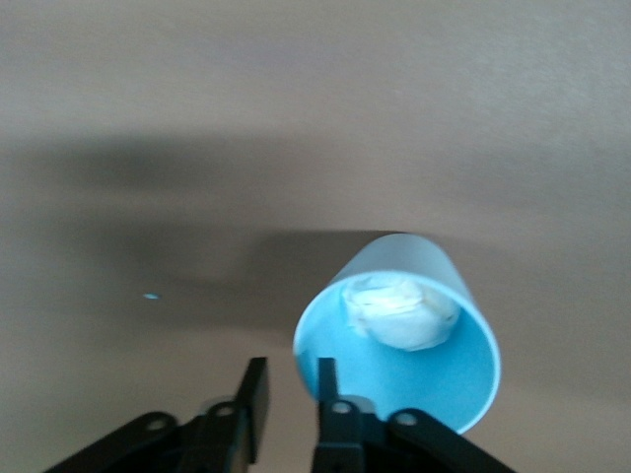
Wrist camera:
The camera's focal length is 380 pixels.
What's the distance between point (x=131, y=275) and point (x=111, y=309) in inches?
1.3
Is point (x=13, y=300) nearer the camera than point (x=344, y=212) is?
No.
I'm checking: point (x=131, y=275) further than 6.2 in from the camera?
Yes.
Looking at this photo, what's the depth of point (x=311, y=244) in inches?
8.8
Which of point (x=306, y=76) and point (x=55, y=222) is the camera farther from?
point (x=55, y=222)
Please compute the straight-line distance between point (x=311, y=244) and point (x=306, y=76). I need it in inches.
3.6
